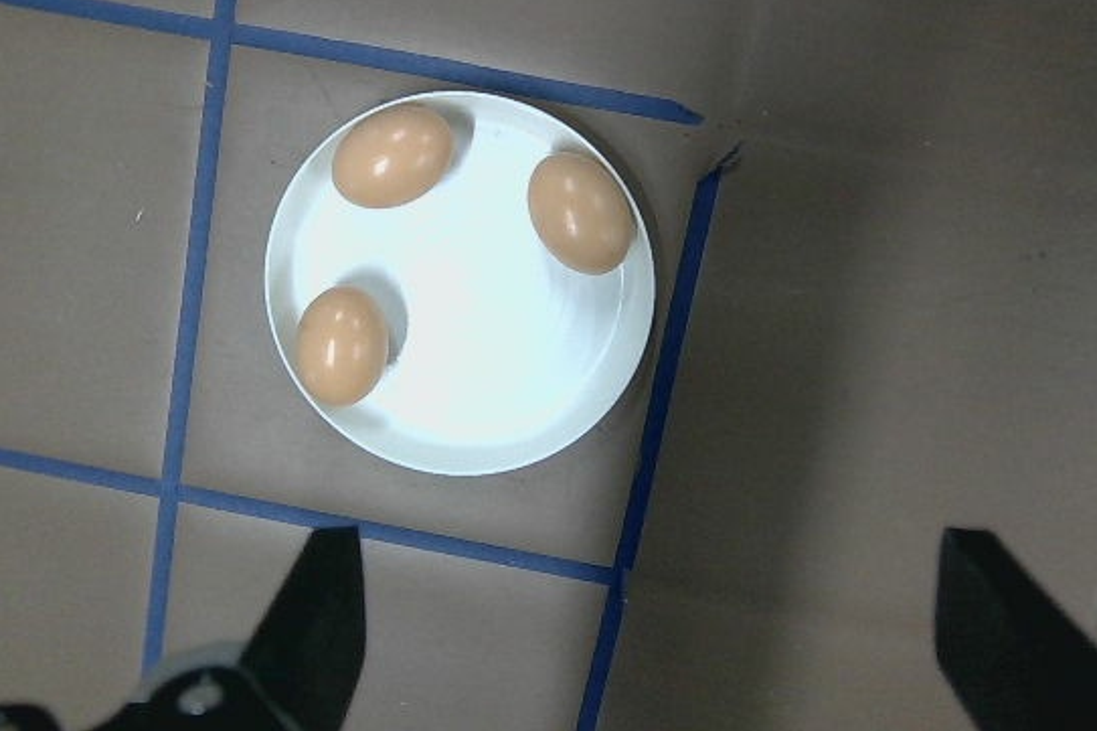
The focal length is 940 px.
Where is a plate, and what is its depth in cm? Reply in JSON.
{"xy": [517, 349], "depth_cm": 46.1}
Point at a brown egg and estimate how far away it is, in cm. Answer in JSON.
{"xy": [341, 347], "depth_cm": 43.2}
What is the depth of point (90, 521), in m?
0.495
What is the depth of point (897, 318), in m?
0.456
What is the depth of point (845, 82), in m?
0.438
